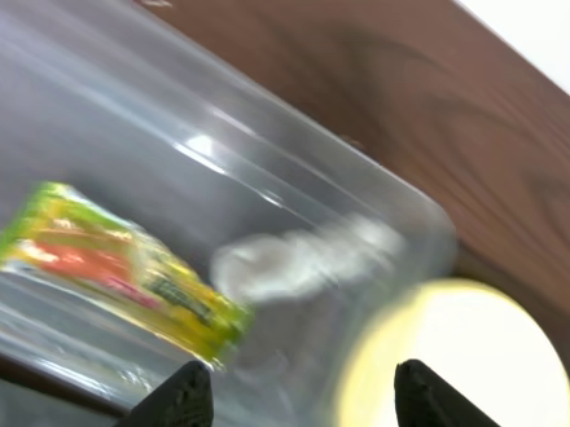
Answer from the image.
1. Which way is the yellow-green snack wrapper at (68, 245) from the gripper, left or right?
left
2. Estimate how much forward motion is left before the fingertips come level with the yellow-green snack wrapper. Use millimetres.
126mm
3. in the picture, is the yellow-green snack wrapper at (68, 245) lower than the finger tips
no
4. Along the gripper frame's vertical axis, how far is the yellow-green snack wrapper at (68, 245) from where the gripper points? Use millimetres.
down 31mm
